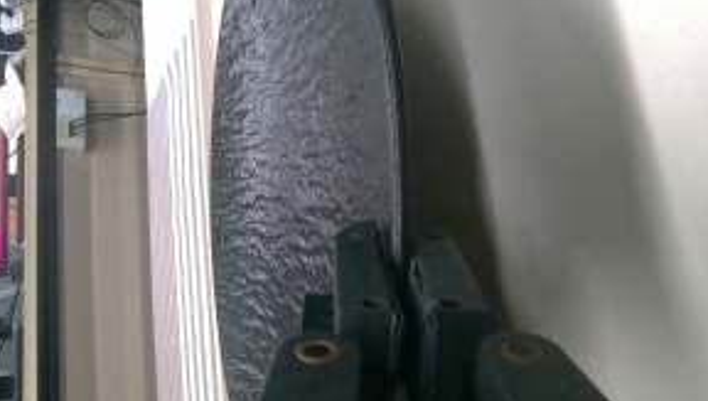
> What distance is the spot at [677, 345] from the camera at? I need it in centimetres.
That's 9.5 cm.
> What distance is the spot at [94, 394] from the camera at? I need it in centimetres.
Approximately 132.1 cm.
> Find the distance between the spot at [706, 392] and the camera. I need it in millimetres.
Maybe 91 mm.
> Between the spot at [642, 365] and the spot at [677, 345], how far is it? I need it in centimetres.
Somewhere around 0.8 cm.
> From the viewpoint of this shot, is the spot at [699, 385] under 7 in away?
Yes.
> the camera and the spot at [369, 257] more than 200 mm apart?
No.
